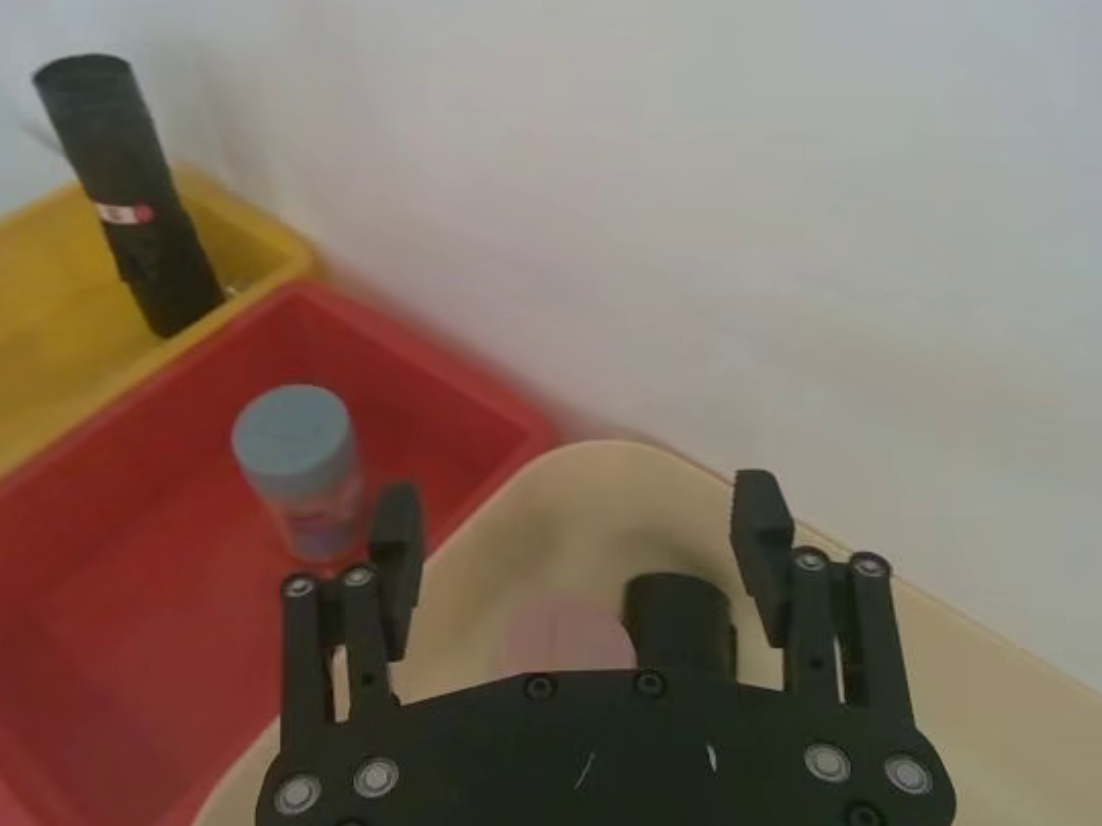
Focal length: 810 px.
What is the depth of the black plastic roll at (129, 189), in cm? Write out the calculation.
Real span: about 3.9 cm
Opposite edges: (97, 204), (168, 172)
Span in pixels = sqrt((168 - 97)^2 + (204 - 172)^2) = 78 px
Depth = focal length * real span / span in pixels = 810 * 3.9 / 78 = 40.5 cm
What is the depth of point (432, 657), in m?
0.331
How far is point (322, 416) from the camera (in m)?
0.345
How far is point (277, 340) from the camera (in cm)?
42.4
